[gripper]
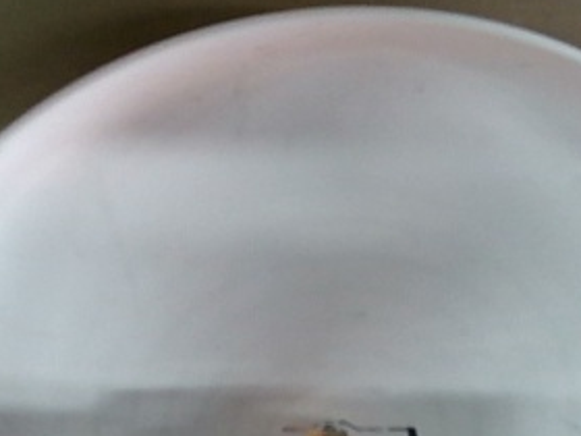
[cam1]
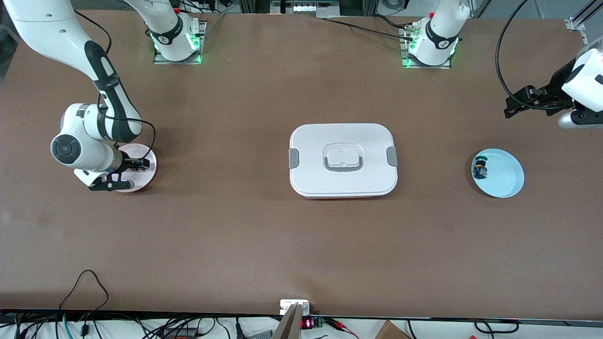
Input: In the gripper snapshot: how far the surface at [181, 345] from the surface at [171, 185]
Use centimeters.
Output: Around 3.4 cm.
